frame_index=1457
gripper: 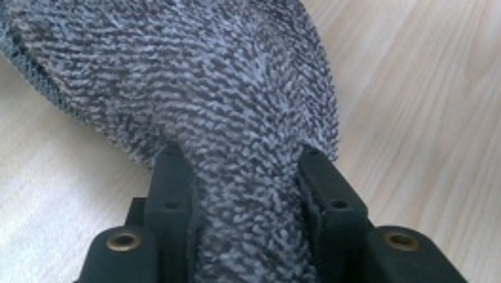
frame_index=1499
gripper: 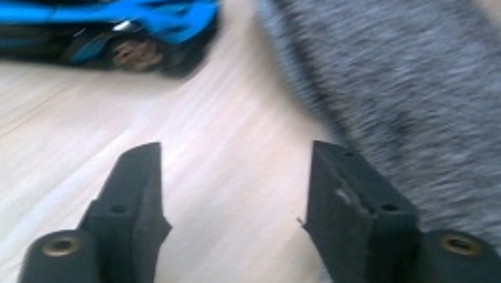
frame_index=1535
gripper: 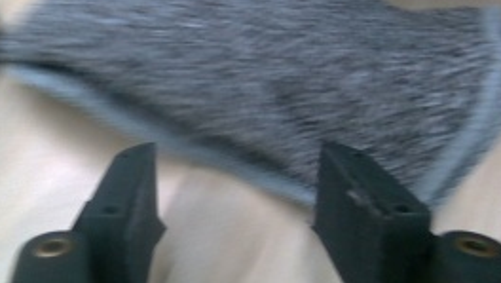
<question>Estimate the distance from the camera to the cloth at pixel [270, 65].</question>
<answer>Depth: 0.15 m.</answer>
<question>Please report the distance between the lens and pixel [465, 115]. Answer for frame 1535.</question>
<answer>I'd say 0.16 m.</answer>
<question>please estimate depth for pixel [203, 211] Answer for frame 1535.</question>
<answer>Depth: 0.13 m.</answer>
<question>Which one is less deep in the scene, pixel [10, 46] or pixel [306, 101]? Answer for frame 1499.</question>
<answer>Pixel [10, 46] is nearer.</answer>
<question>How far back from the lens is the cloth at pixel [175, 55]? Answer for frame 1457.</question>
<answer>The camera is 0.08 m from the cloth at pixel [175, 55].</answer>
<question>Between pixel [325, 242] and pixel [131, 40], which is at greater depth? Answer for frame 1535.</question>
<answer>pixel [131, 40]</answer>
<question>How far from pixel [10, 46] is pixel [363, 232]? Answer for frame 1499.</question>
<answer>Roughly 0.14 m in a straight line.</answer>
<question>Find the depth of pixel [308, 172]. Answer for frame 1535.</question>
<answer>0.12 m, roughly.</answer>
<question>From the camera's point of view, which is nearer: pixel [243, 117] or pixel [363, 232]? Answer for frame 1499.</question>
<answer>Should be pixel [363, 232].</answer>
